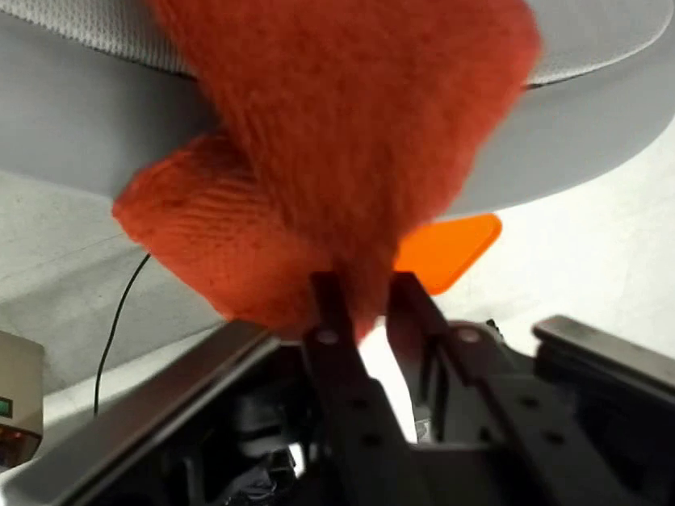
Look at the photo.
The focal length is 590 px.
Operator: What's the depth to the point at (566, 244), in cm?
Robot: Roughly 178.5 centimeters.
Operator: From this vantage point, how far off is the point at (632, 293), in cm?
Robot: Roughly 203.5 centimeters.
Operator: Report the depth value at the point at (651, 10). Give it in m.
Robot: Roughly 0.290 meters.
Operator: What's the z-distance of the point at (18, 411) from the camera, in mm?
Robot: Roughly 1199 millimeters.
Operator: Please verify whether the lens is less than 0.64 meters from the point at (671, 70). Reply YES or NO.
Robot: YES.
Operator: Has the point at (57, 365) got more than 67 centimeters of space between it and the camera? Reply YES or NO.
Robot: YES.
